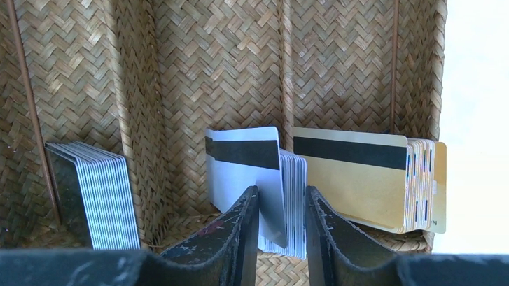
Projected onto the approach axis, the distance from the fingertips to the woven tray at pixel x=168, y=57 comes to 10 cm.
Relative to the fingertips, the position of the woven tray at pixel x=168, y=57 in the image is higher.
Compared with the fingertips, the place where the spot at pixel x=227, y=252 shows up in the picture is lower.
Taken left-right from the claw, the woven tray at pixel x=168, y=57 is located 8 cm to the left.
